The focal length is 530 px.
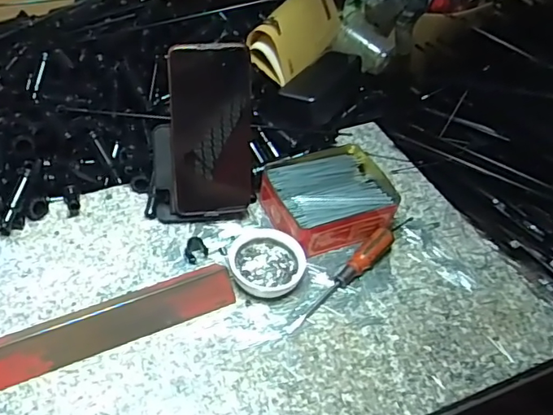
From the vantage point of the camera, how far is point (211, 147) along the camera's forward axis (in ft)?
3.342

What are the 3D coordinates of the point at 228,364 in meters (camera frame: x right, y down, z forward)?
(-0.044, 0.140, 0.461)

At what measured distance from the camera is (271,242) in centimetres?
54.6

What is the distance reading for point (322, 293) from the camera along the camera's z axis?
0.519m

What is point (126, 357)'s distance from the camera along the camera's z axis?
451 millimetres

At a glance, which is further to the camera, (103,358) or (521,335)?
(521,335)

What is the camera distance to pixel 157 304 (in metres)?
0.475

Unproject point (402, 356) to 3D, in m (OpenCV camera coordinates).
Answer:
(0.114, 0.138, 0.493)

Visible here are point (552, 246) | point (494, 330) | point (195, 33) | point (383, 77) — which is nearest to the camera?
point (494, 330)

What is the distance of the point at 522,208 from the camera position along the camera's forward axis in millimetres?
630

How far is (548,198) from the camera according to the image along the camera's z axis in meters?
0.621

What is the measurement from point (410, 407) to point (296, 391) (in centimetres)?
9.7

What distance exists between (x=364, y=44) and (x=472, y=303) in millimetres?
405

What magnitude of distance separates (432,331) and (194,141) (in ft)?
2.127

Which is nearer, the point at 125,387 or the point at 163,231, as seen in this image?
the point at 125,387

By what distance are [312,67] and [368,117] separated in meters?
0.103

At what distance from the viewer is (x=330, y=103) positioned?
690mm

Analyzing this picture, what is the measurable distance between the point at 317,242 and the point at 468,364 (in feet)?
0.582

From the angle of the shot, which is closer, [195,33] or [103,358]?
[103,358]

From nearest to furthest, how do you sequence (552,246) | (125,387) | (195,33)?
(125,387), (552,246), (195,33)

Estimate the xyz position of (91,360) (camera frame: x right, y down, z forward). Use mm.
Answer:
(-165, 136, 445)

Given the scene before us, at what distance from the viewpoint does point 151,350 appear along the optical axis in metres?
0.460

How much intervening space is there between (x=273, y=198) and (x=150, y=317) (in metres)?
0.182
